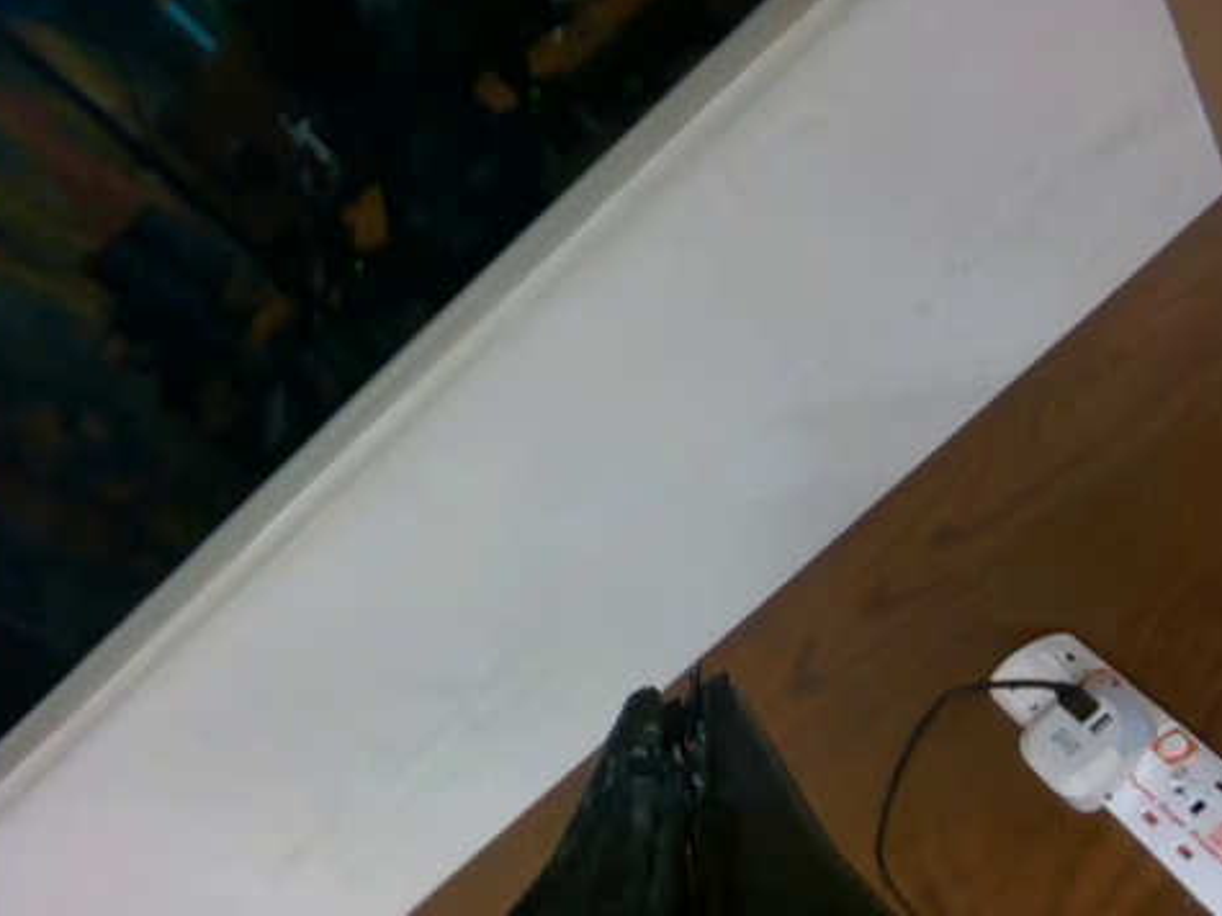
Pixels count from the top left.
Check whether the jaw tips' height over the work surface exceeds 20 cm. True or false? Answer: true
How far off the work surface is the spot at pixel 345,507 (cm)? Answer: approximately 34.1 cm
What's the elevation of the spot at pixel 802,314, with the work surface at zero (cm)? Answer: approximately 20.6 cm
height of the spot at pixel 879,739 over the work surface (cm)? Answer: approximately 0.0 cm
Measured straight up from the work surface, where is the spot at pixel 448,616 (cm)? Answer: approximately 21.7 cm
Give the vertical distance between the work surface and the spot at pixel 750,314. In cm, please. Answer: approximately 23.6 cm
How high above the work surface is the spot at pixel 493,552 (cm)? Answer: approximately 23.3 cm
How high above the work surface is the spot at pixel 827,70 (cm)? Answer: approximately 33.9 cm
